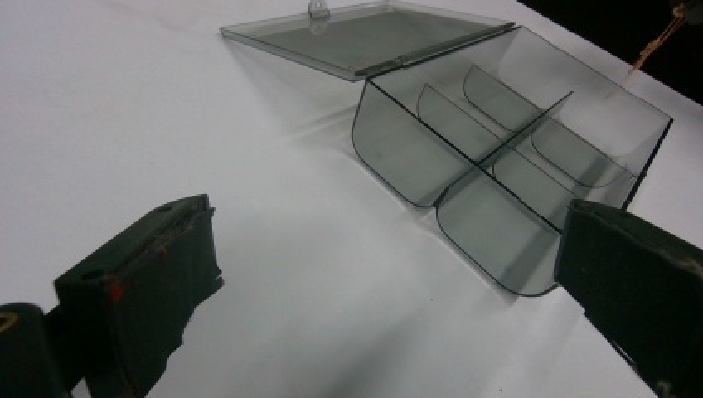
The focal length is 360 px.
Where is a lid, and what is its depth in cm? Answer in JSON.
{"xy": [355, 42], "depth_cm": 28.1}
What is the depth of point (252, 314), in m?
0.13
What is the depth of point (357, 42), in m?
0.28
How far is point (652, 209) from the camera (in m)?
0.24
